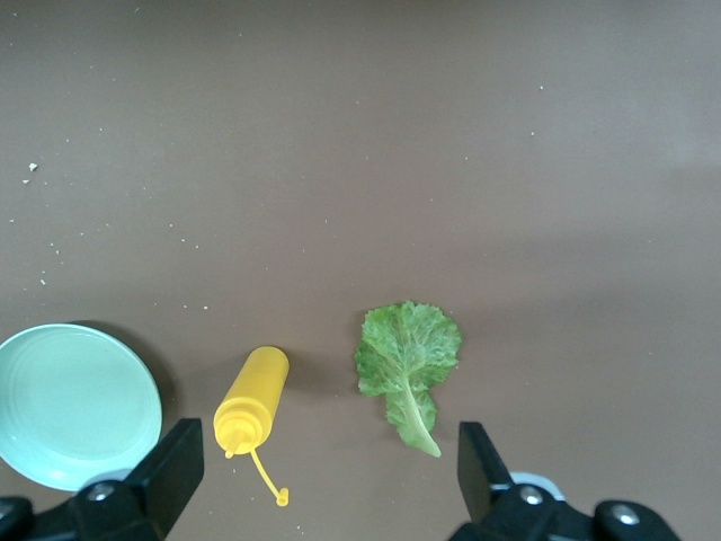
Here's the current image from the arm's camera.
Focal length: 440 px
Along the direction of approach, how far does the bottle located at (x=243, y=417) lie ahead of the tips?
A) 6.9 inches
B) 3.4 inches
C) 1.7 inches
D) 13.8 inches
A) 6.9 inches

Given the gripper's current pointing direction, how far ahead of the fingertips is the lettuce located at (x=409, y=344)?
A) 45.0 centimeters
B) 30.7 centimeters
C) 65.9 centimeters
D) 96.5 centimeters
B) 30.7 centimeters

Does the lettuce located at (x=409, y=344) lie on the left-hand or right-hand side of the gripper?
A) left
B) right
B) right

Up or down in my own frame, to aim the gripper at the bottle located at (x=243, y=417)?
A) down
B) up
A) down

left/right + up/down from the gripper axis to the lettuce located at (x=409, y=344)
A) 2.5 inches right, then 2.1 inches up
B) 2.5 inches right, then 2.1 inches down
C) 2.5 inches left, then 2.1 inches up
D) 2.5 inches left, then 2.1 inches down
B) 2.5 inches right, then 2.1 inches down

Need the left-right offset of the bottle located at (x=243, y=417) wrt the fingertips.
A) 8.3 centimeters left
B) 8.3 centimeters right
A) 8.3 centimeters left

